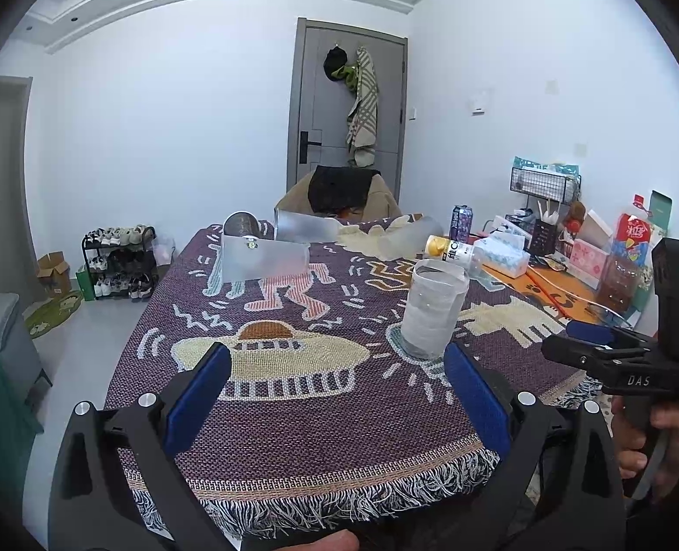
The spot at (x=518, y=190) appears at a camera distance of 82 centimeters.
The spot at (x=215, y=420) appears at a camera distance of 20 centimeters.
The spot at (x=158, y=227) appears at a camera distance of 164 centimeters.
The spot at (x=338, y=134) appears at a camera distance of 175 centimeters.
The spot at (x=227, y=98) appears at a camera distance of 142 centimeters.
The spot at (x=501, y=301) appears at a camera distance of 43 centimeters.
